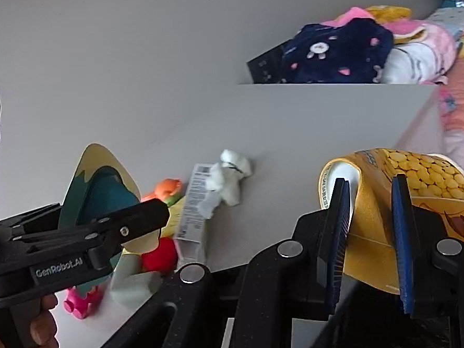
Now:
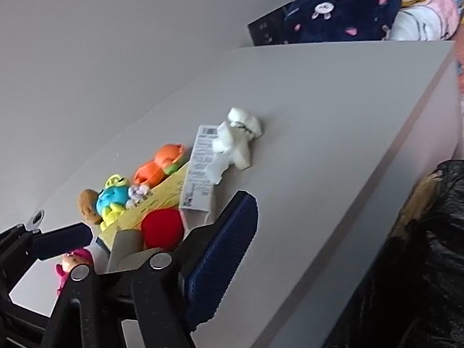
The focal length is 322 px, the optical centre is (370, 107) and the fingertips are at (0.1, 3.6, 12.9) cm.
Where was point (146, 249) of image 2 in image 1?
[146, 271]
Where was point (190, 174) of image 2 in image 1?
[185, 208]
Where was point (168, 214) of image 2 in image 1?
[165, 243]
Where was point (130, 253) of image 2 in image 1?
[129, 275]
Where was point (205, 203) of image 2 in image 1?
[197, 236]
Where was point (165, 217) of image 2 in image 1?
[162, 246]
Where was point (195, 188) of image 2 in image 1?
[189, 221]
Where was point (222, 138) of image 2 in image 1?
[214, 177]
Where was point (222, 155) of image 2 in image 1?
[214, 193]
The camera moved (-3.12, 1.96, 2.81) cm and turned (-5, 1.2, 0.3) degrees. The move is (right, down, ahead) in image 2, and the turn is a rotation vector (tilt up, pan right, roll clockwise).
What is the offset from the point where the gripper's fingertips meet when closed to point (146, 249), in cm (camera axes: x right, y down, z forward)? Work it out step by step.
In image 1: (146, 271)
Lens distortion: too large to triangulate
Estimated depth ≈ 20.0 cm
Right of the camera ≈ -18.7 cm
Down from the camera ≈ 11.8 cm
From the fingertips = (right, down, depth) - fingertips = (-18.7, 11.8, 20.0) - (0.1, 3.6, 12.9) = (-18.8, 8.2, 7.1) cm
Would closing now pinch that exact spot? no
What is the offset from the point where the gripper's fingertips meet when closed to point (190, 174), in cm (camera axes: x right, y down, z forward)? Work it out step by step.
In image 1: (185, 208)
Lens distortion: too large to triangulate
Estimated depth ≈ 25.3 cm
Right of the camera ≈ -16.3 cm
Down from the camera ≈ 6.0 cm
From the fingertips = (right, down, depth) - fingertips = (-16.3, 6.0, 25.3) - (0.1, 3.6, 12.9) = (-16.4, 2.4, 12.4) cm
Would closing now pinch that exact spot? no
